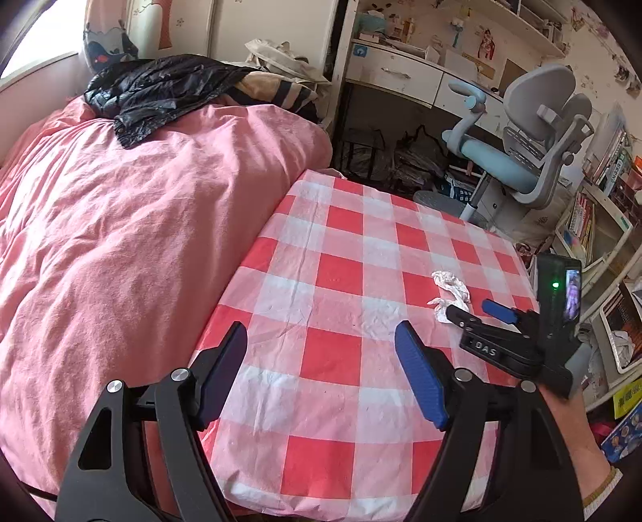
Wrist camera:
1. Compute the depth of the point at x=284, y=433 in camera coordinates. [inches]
Looks like 6.3 in.
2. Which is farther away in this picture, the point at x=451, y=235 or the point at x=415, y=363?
That's the point at x=451, y=235.
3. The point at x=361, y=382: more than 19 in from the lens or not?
no
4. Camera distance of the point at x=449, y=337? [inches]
10.1 in from the camera.
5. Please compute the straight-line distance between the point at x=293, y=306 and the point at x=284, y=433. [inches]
They're about 5.0 in apart.
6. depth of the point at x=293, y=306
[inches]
It's 9.9 in away.
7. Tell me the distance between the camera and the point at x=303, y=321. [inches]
Somewhere near 9.5 in.
